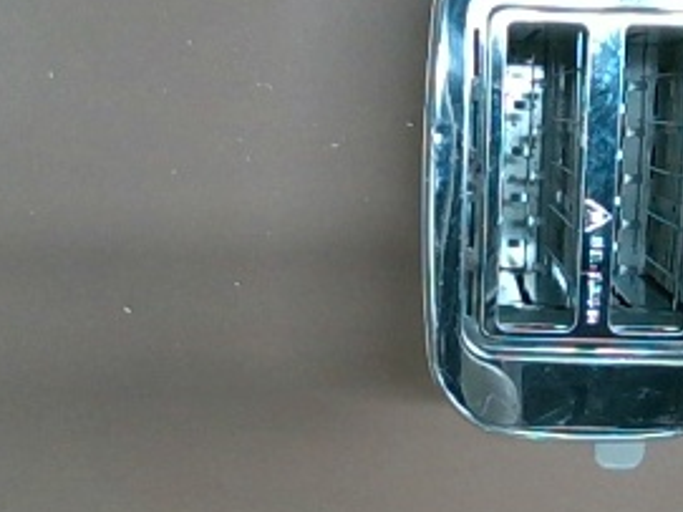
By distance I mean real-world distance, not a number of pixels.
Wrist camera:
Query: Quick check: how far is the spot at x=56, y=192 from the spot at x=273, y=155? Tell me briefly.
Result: Straight line: 5.6 inches.
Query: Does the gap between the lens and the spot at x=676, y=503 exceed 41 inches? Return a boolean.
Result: false
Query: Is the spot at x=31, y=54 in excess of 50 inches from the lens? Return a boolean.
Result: false
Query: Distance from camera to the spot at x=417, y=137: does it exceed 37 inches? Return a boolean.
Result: false
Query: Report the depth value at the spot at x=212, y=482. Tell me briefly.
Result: 26.3 inches, roughly.
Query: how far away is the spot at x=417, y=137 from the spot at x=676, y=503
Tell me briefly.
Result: Roughly 11.8 inches in a straight line.
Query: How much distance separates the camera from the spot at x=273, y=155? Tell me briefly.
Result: 24.8 inches from the camera.
